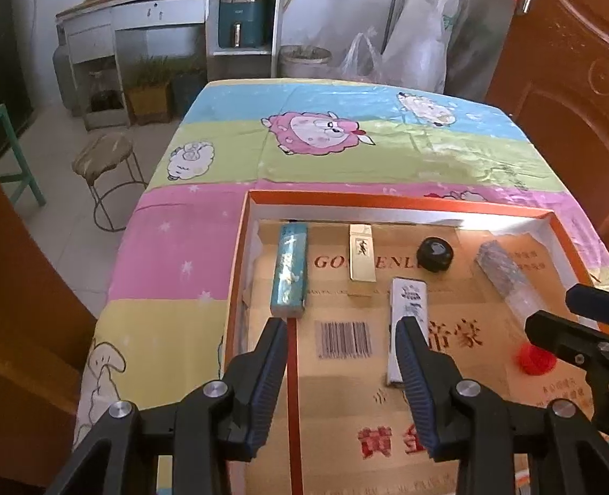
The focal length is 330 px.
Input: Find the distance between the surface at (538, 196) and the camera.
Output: The camera is 13.2 inches from the surface at (538, 196).
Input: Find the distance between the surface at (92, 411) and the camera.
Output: The camera is 6.4 inches from the surface at (92, 411).
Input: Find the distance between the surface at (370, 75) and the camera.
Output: The camera is 43.5 inches from the surface at (370, 75).
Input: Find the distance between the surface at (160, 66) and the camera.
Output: The camera is 59.3 inches from the surface at (160, 66).
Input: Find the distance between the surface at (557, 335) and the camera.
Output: The camera is 4.6 inches from the surface at (557, 335).
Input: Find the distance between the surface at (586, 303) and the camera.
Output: The camera is 5.4 inches from the surface at (586, 303).
